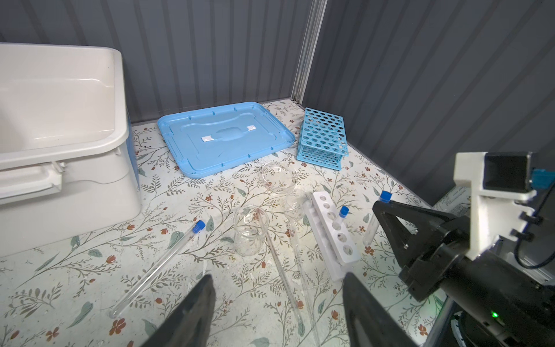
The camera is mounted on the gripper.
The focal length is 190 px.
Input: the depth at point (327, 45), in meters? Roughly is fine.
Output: That's 0.70 m.
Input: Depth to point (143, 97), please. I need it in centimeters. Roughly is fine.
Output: Its depth is about 54 cm.
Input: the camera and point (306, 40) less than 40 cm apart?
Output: no
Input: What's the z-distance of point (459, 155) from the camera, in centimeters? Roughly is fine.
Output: Depth: 19 cm.
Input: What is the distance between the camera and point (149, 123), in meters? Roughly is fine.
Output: 0.54 m from the camera.
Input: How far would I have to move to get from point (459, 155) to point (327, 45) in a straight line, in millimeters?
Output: Approximately 657 mm.
